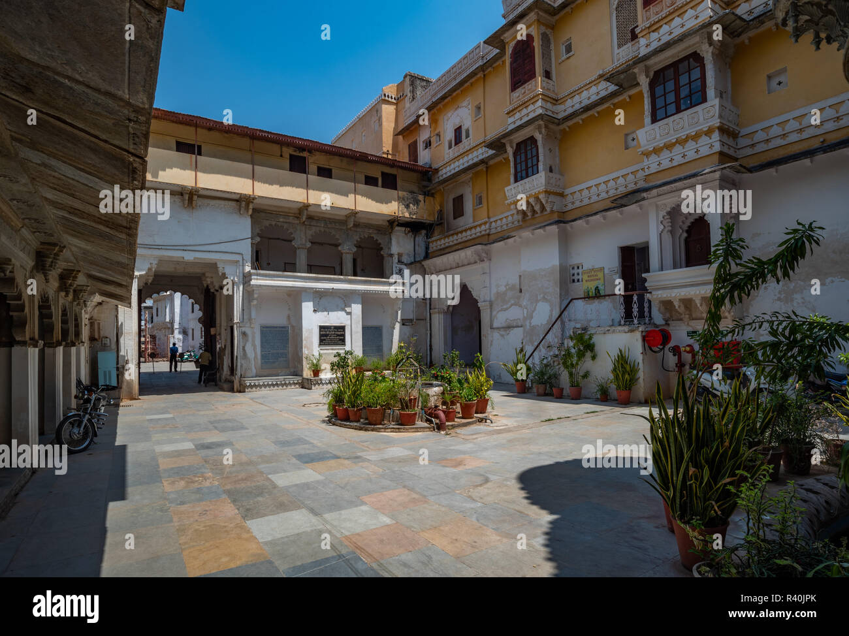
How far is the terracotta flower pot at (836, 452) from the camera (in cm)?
605.9
